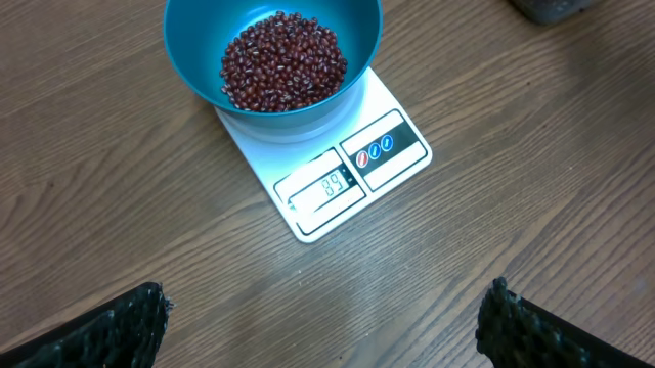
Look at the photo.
Which direction, left or right, aligns the end effector with the blue bowl at x=203, y=21?
left
Along the gripper's forward direction, how far do the fingertips have left to the white scale at x=331, y=167? [inches] A rough figure will do. Say it as you would aloud.
eight inches
Depth reading at the blue bowl at x=203, y=21? [inches] A rough figure will do. Say it as you would aloud.
eleven inches
Gripper vs the blue bowl at x=203, y=21 in the camera picture: move up or move down to point straight at it?
up
